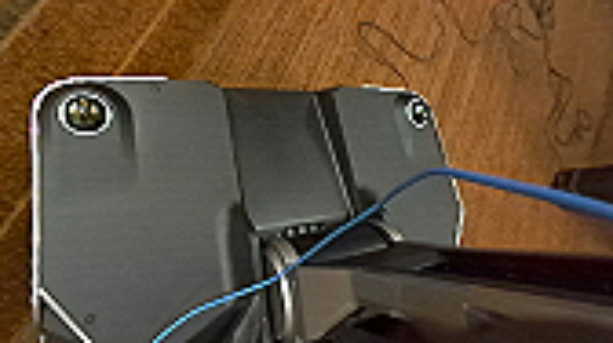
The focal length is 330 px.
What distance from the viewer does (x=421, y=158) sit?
2.021 feet

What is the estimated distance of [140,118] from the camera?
1.380 ft

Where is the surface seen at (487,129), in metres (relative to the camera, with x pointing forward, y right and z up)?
(1.150, 0.628, 0.146)

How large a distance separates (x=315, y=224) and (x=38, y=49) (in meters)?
0.61

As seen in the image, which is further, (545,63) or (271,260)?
(545,63)

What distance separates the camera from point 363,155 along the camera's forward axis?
55.9 cm

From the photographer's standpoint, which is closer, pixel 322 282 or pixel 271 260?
pixel 322 282

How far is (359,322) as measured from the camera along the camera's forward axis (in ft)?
0.99

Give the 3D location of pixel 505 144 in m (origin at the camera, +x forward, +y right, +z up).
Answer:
(1.194, 0.718, 0.099)

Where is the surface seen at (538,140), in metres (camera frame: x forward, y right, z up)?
(1.306, 0.915, 0.123)

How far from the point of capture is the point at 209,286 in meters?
0.40

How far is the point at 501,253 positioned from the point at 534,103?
134.6cm

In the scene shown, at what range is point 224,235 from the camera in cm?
41.7

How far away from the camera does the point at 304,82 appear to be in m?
0.86

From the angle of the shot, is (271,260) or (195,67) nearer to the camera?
(271,260)

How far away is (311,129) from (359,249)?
0.25 m

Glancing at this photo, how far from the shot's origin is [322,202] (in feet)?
1.74

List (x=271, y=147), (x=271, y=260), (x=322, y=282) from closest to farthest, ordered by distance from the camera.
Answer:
1. (x=322, y=282)
2. (x=271, y=260)
3. (x=271, y=147)

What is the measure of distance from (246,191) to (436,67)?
865 mm

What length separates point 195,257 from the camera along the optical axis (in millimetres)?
401

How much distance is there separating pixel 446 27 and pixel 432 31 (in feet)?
0.24

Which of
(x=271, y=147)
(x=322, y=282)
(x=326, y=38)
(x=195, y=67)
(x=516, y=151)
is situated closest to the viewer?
(x=322, y=282)

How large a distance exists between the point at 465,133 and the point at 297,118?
760 millimetres
